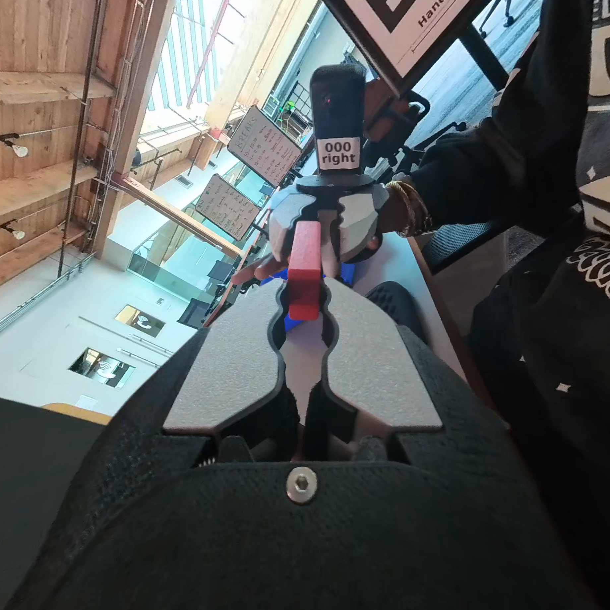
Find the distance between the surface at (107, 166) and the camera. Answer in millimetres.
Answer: 4068 mm
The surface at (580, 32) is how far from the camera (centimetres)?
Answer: 19.2 cm
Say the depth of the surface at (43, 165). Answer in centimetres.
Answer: 351.9 cm
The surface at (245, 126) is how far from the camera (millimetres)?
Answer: 1344 mm
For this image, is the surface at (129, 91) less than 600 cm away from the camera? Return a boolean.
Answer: True
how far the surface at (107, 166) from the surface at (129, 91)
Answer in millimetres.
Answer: 1146 mm
